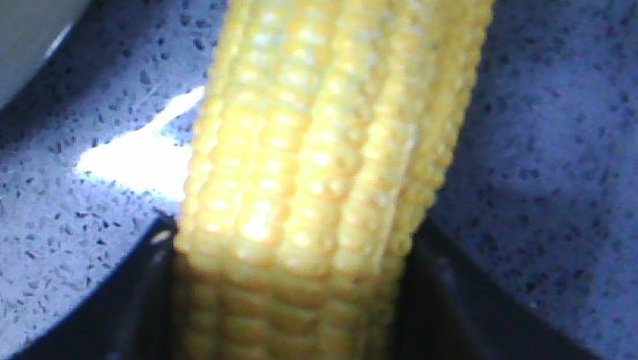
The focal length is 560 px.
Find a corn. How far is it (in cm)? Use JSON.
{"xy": [343, 71], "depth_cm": 9.0}
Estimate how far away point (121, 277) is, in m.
0.09
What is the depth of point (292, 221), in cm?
9.0
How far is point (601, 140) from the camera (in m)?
0.13
